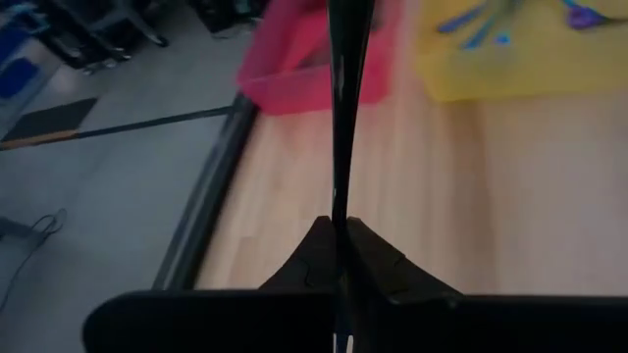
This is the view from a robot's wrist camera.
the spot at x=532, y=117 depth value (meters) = 0.28
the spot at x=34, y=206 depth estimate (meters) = 2.33
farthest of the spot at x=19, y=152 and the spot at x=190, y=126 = spot at x=19, y=152
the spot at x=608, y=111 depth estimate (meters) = 0.26
